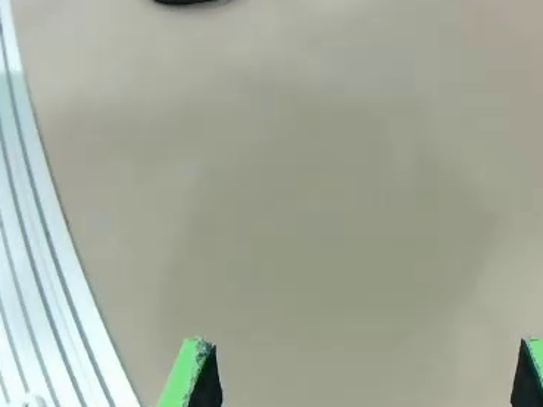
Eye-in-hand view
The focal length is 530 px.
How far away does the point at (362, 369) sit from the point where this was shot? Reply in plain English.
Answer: The range from the camera to the point at (362, 369) is 33.3 centimeters.
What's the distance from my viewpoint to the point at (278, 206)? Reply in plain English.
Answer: The camera is separated from the point at (278, 206) by 40.1 centimeters.
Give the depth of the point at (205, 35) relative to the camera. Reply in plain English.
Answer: From the viewpoint of this photo, the point at (205, 35) is 50.2 centimeters away.
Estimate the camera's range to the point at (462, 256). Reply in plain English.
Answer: The scene depth at the point at (462, 256) is 35.8 centimeters.
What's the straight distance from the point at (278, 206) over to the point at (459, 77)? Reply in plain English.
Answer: From the point at (278, 206) to the point at (459, 77) it is 19.5 centimeters.
